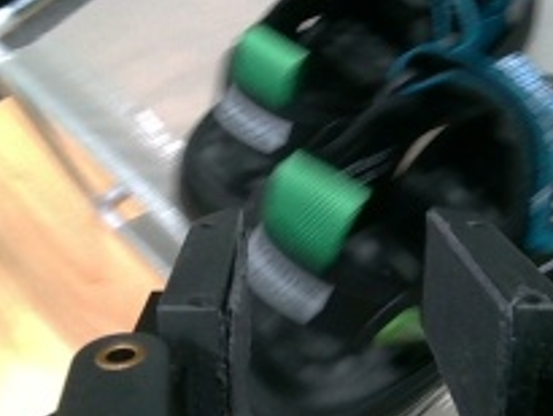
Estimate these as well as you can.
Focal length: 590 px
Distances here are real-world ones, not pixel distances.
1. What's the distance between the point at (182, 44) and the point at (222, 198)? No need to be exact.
0.11 m
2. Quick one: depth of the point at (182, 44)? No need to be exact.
0.30 m
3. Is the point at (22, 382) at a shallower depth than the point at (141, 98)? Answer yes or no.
no
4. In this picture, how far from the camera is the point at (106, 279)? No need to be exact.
0.44 m
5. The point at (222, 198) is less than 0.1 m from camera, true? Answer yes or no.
no
